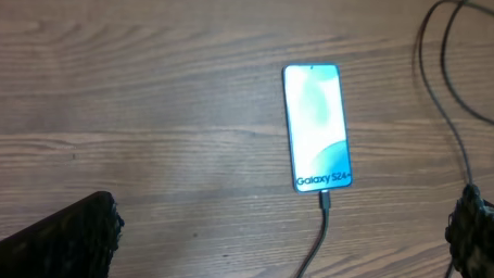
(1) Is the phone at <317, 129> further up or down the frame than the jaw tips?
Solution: In the frame, the phone at <317, 129> appears further up.
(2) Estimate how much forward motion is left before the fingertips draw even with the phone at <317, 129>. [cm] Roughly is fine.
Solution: Roughly 30 centimeters ahead of the tips.
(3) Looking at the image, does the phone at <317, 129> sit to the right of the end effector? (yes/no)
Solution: yes
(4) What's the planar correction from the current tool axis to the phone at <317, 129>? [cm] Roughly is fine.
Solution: Shift 3 centimeters right and 17 centimeters down.
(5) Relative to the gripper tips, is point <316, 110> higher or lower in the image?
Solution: In the image, point <316, 110> appears higher than the gripper tips.
